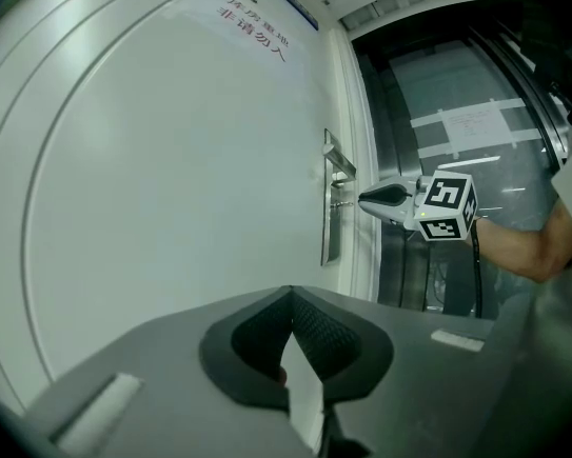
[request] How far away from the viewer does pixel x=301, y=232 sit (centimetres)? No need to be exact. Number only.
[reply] 29
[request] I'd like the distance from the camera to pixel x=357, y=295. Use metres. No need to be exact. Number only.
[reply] 0.38
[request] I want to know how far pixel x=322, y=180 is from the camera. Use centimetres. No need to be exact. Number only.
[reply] 34
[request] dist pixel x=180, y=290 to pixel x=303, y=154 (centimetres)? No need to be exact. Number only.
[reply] 30
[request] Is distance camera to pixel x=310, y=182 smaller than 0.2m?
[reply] Nope.
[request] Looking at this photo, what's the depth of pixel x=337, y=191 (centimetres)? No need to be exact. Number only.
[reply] 37
